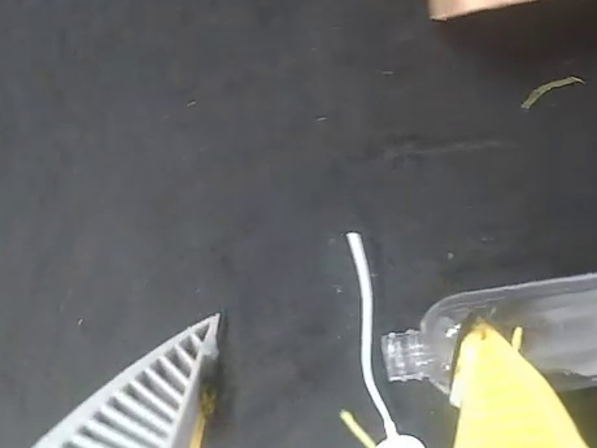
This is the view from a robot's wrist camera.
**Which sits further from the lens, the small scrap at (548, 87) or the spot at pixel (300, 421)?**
the spot at pixel (300, 421)

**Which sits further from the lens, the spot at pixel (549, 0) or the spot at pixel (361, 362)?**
the spot at pixel (361, 362)

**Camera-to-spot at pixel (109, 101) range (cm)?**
23.0 cm

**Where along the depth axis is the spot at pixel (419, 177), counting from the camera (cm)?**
23.1 cm

